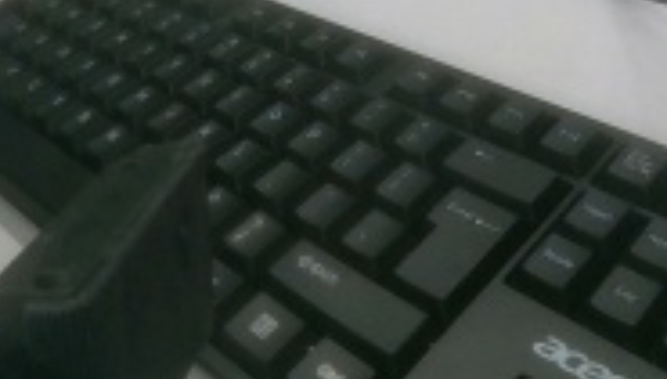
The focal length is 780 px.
The difference in camera distance, point (355, 19) minus point (228, 185), is 8.9cm.
Measured from the camera, point (427, 268) is 20.0cm away.
Comparing point (582, 312) and point (117, 189), the more distant object is point (582, 312).
From the viewpoint of this photo, point (441, 88) is 25.2cm away.
In this image, the depth of point (275, 218) is roughly 23.0cm.
The real-world distance between point (582, 312) and point (441, 88) is approximately 9.6cm.
